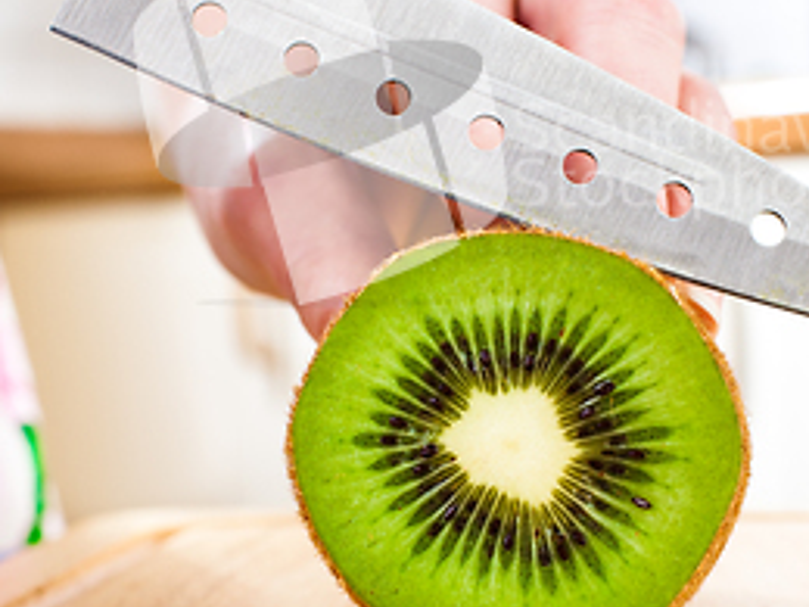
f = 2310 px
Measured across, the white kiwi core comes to 13 millimetres.
